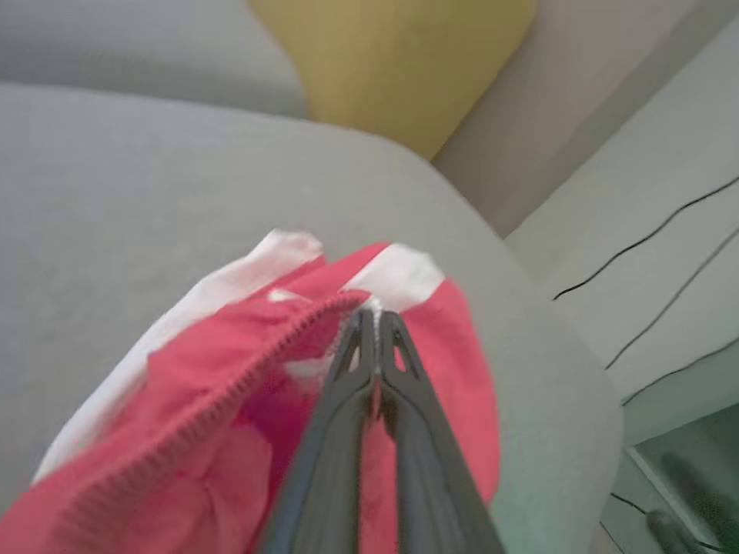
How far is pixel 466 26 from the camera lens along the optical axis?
0.587 m

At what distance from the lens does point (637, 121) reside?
82.1 cm

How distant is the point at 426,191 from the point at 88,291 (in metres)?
0.374

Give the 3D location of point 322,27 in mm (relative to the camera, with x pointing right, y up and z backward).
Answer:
(-74, 393, -601)

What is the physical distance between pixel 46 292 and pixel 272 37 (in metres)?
0.632

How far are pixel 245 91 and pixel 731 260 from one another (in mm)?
966

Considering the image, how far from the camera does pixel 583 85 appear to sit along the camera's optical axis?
2.175 feet

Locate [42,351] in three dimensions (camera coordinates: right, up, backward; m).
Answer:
(-0.130, -0.029, -0.146)

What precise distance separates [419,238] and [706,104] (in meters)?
0.799

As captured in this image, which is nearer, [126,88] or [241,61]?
[126,88]

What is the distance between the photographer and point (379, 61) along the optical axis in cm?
57.7

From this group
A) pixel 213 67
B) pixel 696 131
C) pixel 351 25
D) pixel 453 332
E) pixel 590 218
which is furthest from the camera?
pixel 590 218

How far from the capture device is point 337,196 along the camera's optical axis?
0.340 meters

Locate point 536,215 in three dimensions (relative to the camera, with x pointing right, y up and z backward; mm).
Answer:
(443, 163, -1000)

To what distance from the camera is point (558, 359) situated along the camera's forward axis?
378 millimetres

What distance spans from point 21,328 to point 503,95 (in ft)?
2.703

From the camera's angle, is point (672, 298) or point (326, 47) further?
point (672, 298)

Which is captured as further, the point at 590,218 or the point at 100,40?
the point at 590,218

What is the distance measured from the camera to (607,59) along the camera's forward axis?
2.073 ft

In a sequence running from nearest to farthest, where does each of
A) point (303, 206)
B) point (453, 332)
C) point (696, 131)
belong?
1. point (453, 332)
2. point (303, 206)
3. point (696, 131)

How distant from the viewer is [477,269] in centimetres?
39.6

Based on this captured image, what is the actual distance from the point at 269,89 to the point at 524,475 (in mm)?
559

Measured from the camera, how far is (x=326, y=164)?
372 millimetres
